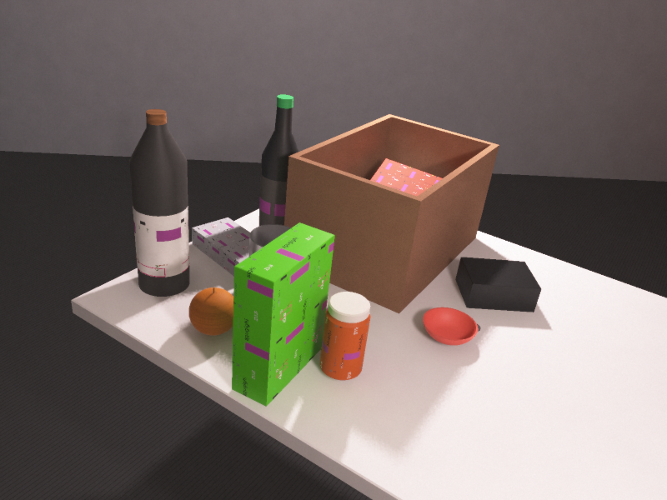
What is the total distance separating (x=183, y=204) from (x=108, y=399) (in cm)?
135.5

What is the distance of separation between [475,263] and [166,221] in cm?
56.9

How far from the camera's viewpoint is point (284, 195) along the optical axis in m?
1.131

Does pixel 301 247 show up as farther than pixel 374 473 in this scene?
Yes

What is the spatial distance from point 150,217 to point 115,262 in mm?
2016

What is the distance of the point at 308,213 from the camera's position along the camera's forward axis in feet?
3.501

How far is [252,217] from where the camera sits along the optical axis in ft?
4.273

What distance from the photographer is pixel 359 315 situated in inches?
32.14

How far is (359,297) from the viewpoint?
33.57 inches

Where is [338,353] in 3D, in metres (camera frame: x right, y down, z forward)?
(0.007, 0.149, 0.844)

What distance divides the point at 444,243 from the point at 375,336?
0.858 feet

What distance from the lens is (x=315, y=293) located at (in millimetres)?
838

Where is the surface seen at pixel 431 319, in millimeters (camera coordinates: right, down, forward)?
(168, 120, 1010)

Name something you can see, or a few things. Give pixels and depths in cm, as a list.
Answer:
- bottle (160, 209): 92.9 cm
- box (497, 284): 105.6 cm
- jar (344, 335): 82.6 cm

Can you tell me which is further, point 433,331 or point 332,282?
point 332,282

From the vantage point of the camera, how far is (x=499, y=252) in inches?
50.31

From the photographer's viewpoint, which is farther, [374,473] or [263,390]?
[263,390]

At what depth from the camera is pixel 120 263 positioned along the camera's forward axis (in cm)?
279.6
